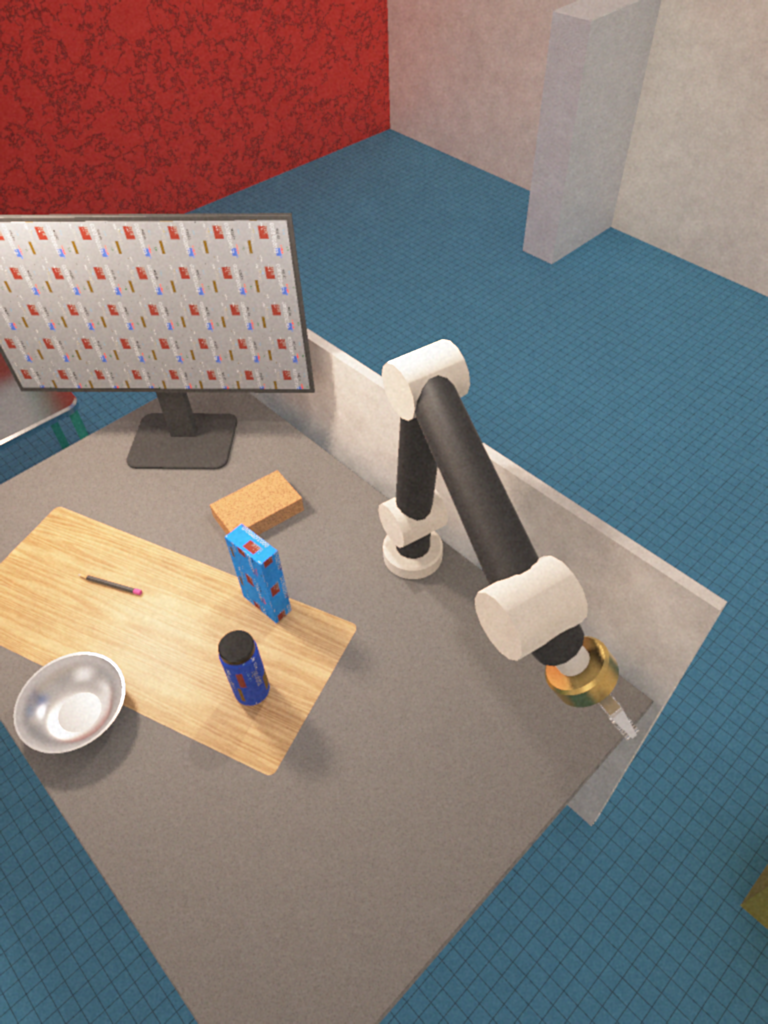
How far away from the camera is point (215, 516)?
144.9 centimetres

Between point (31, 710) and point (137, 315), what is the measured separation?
0.719m

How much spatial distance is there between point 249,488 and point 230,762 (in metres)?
0.546

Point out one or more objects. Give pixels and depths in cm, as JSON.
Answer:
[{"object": "pencil", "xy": [112, 584], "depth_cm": 136.0}]

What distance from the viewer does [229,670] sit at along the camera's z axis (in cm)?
111.2

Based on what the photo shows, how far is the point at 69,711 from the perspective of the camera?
120.5 cm

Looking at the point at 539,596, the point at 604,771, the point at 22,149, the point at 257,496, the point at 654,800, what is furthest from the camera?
the point at 22,149

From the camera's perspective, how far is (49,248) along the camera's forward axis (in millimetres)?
1261

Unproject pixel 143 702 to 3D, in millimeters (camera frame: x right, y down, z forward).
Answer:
(-400, 317, 1216)

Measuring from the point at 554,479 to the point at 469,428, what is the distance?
160.8cm

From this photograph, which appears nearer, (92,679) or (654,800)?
(92,679)

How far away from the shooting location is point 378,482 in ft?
5.171

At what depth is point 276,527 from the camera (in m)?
1.450

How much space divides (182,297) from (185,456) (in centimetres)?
37.1

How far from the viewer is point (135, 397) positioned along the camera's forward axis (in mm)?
2819

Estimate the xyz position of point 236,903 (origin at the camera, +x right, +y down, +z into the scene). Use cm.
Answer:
(-20.5, 54.5, 101.7)

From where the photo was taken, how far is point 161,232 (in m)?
1.229

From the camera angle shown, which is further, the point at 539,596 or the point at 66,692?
the point at 66,692
